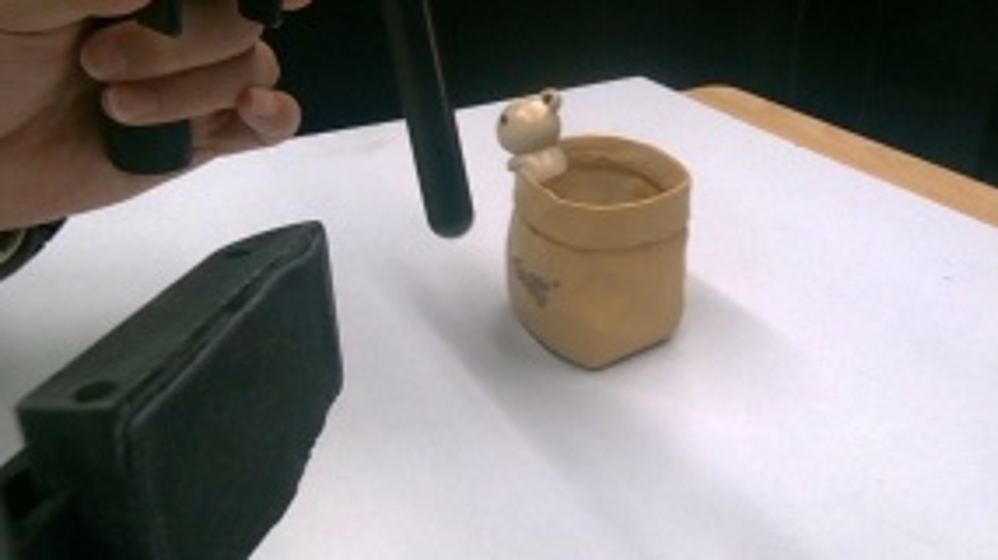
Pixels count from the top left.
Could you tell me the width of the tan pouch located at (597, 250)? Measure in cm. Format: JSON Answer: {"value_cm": 7.6}
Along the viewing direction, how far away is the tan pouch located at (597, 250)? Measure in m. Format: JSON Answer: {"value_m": 0.296}
